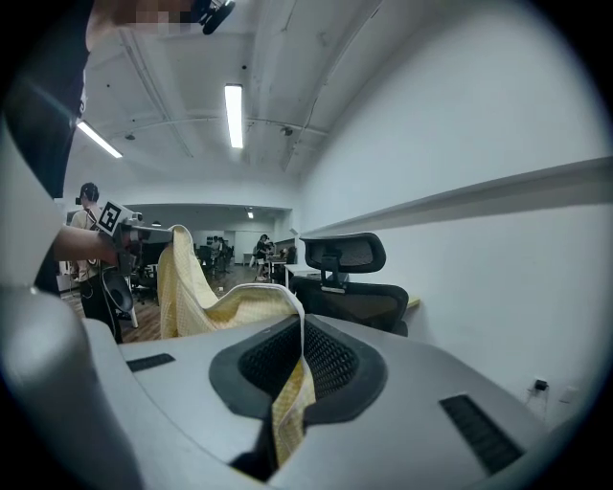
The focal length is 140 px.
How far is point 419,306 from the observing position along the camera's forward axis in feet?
3.12

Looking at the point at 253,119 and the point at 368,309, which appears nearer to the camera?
the point at 368,309

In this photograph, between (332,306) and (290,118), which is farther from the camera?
(290,118)

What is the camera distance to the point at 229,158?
10.522 feet

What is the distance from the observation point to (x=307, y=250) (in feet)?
2.21

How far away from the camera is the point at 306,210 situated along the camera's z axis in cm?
330.8

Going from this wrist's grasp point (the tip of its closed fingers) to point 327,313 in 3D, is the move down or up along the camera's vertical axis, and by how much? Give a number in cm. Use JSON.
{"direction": "down", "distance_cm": 25.4}

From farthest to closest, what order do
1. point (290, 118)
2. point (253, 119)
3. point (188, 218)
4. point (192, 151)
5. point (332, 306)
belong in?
point (188, 218)
point (192, 151)
point (290, 118)
point (253, 119)
point (332, 306)

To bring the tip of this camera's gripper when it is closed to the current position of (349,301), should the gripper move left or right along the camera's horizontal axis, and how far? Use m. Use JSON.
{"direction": "right", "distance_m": 0.174}

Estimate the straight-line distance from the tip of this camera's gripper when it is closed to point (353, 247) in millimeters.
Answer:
433

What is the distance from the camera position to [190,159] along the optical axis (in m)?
2.84

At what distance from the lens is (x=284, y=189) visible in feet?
12.20

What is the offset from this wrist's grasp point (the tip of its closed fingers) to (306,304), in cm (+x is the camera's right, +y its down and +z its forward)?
(0.9, 25.1, 58.1)

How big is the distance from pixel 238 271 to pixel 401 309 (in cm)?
556.0

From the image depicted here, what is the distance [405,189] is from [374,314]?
38.84 inches

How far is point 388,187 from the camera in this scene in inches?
44.15

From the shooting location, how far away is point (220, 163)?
10.296 ft

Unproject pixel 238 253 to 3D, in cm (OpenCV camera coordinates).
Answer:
(-257.3, 35.3, 521.1)

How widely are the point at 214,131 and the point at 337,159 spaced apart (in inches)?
103.41

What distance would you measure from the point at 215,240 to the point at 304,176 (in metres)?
3.93

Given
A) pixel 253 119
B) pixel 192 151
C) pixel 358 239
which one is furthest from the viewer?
pixel 192 151

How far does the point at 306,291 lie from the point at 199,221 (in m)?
5.92

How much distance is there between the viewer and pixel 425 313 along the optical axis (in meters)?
0.88

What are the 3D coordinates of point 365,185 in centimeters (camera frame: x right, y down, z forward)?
(63.6, -62.6, 141.2)

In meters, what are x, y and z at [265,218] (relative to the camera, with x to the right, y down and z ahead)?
(-1.566, -0.996, 5.537)

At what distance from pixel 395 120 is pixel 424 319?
1.70 m

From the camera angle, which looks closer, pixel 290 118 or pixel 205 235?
pixel 290 118
